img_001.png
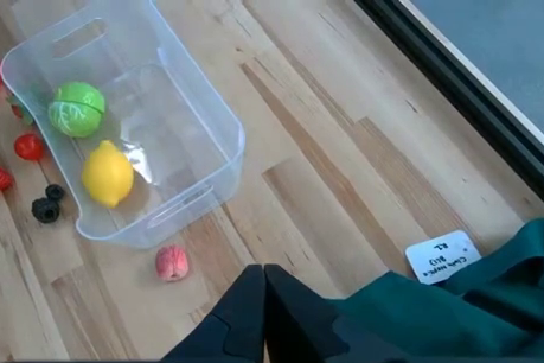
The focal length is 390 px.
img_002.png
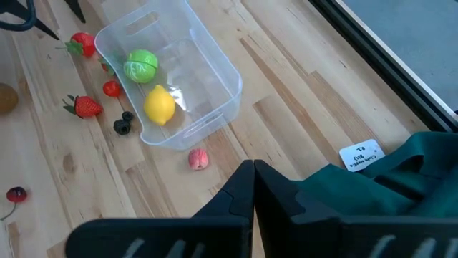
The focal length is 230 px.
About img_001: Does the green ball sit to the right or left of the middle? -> left
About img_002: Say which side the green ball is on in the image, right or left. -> left
